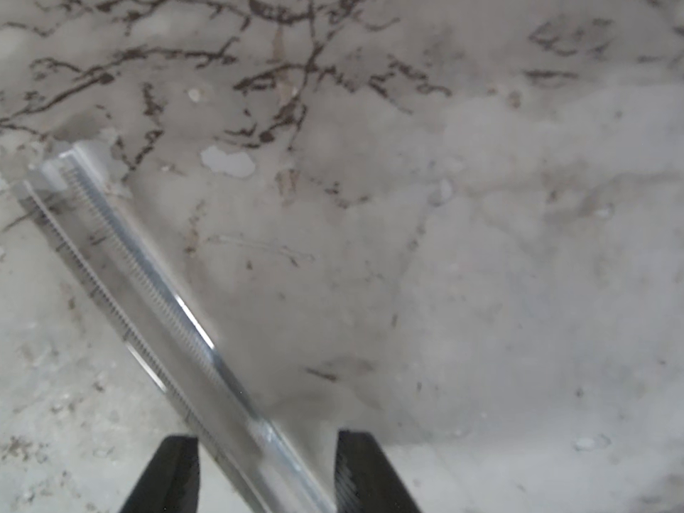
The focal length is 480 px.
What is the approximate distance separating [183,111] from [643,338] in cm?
9.9

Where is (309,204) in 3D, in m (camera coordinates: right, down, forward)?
(-0.007, -0.010, 0.091)

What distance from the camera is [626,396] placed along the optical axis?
0.11m

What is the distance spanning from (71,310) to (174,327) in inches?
0.85

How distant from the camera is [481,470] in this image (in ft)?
0.38

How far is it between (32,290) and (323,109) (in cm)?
6.8

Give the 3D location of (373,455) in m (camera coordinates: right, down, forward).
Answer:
(0.005, 0.032, 0.093)

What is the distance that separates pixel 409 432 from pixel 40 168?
9.0cm

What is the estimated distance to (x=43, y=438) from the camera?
3.93 inches

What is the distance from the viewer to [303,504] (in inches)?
4.44

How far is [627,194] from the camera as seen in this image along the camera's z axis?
0.10 metres

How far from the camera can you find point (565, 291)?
0.10 meters

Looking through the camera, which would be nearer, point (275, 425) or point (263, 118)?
point (263, 118)

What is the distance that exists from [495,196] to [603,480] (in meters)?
0.06

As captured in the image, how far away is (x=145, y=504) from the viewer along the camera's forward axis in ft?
0.24

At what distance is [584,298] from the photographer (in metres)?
0.10

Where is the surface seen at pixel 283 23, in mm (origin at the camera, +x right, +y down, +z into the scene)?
(-11, -38, 80)

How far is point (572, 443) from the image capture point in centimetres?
11.5

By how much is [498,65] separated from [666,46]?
0.03m

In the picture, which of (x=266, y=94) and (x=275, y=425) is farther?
(x=275, y=425)
